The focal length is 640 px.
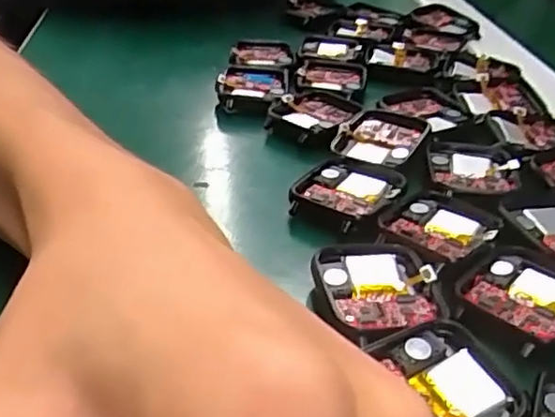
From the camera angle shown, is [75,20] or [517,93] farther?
[75,20]

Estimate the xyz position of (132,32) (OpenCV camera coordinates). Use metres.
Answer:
(-0.106, -0.129, 0.467)

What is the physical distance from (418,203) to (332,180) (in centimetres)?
3.7

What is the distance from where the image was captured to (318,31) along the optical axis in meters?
0.431

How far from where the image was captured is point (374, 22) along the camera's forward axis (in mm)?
450

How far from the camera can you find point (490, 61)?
1.277ft

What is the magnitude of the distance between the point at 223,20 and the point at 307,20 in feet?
0.195

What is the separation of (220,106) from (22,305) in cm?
22.5

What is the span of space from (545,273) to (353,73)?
0.188 meters

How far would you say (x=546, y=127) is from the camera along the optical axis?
1.061ft

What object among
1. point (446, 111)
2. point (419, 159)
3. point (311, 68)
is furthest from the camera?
point (311, 68)

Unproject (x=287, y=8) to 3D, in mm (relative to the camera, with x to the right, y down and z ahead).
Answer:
(7, -144, 471)

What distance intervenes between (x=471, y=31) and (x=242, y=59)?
0.173 metres

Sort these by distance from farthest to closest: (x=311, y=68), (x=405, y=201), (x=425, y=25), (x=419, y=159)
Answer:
(x=425, y=25) > (x=311, y=68) > (x=419, y=159) > (x=405, y=201)

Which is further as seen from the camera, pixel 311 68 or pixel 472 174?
pixel 311 68

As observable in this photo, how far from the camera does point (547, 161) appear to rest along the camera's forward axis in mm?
285

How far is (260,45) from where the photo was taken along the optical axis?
40.0cm

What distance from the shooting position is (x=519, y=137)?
0.310 metres

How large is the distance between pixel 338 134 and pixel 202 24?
0.659ft

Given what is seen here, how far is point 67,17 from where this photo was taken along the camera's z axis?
0.481m

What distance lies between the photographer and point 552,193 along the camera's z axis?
0.862 ft

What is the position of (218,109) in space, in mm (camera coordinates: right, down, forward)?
(-31, -52, 337)

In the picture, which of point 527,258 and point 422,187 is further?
point 422,187
